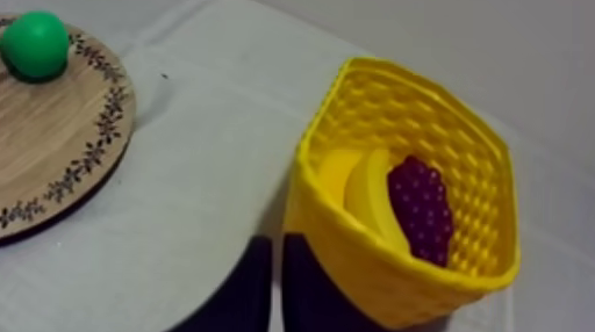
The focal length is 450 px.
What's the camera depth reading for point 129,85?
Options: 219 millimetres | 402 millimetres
402 millimetres
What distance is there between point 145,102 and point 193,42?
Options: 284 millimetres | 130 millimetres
130 millimetres
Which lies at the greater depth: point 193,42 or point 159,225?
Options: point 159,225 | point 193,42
point 193,42
